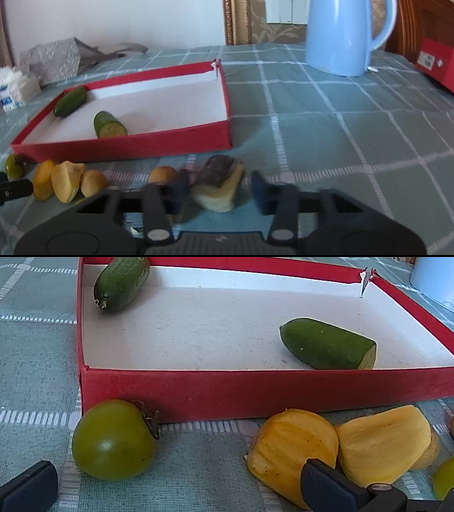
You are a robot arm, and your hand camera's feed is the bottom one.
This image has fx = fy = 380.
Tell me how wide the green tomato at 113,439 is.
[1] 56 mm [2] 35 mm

[2] 35 mm

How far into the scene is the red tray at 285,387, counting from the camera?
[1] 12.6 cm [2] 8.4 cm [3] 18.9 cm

[3] 18.9 cm

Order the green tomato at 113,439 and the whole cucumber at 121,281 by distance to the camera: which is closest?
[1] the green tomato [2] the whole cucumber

[1] the green tomato

